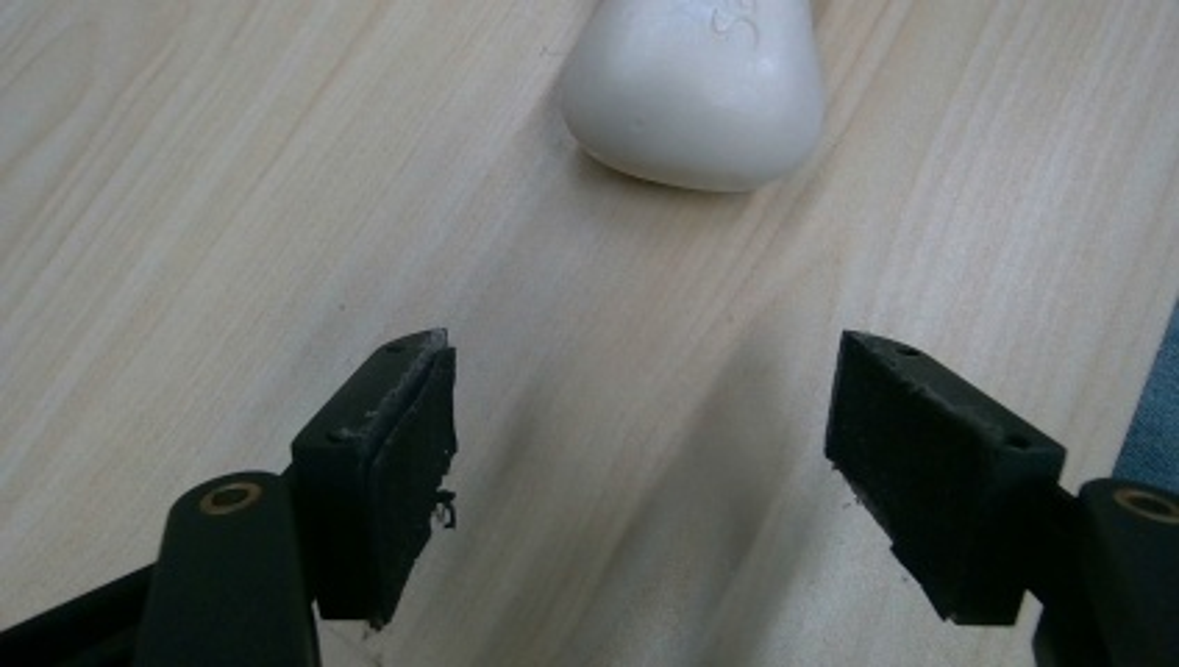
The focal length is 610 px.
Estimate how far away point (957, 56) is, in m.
0.14
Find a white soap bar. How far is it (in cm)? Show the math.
Location: (690, 76)
Edges: (563, 95), (821, 95)
Apparent size = 821 − 563 = 258 px
Physical size ≈ 5.0 cm
Distance from the camera = focal length × physical size / apparent size = 610 × 5.0 / 258 = 11.8 cm
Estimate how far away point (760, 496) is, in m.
0.12
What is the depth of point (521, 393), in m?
0.13
